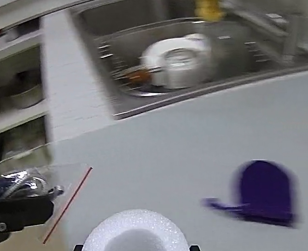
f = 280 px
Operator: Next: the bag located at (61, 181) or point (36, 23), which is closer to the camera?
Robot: the bag located at (61, 181)
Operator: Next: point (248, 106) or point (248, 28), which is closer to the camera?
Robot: point (248, 106)
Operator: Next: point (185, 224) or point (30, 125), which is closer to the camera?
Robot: point (185, 224)
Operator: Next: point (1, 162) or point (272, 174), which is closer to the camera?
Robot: point (272, 174)
